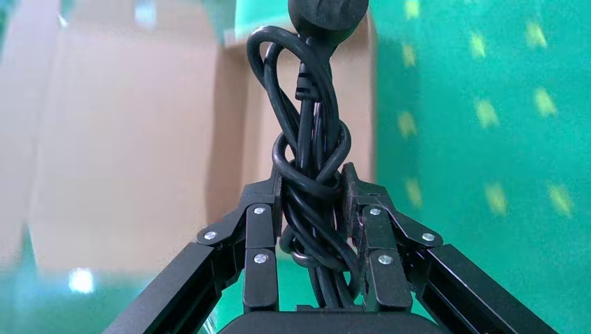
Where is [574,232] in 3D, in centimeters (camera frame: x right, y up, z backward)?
(20.3, -4.5, -21.9)

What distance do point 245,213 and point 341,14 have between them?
91mm

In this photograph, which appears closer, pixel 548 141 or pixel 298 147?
pixel 298 147

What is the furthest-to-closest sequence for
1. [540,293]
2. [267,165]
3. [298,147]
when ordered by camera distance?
1. [267,165]
2. [540,293]
3. [298,147]

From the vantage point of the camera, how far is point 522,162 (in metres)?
0.237

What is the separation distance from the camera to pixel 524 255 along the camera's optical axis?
0.759 feet

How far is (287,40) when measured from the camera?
0.128 metres

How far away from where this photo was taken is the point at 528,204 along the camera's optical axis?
0.233m

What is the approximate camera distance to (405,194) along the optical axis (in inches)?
10.96

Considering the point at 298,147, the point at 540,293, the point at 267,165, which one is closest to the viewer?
the point at 298,147

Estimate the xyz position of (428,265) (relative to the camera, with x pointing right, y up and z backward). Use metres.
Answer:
(0.044, -0.031, -0.100)

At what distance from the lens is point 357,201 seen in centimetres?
12.6

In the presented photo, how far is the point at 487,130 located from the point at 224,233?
24.2cm

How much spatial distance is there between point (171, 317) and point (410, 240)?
7.9 cm

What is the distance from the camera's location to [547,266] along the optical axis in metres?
0.224

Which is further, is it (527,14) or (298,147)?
(527,14)

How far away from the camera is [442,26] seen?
27.7 centimetres

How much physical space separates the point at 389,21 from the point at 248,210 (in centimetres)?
27.2

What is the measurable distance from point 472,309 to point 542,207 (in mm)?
200

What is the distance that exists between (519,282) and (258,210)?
0.756 feet

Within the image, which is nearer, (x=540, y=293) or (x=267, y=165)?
(x=540, y=293)

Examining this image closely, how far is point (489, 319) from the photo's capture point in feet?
0.258

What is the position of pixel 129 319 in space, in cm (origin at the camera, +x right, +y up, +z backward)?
(-4.1, -3.7, -7.5)
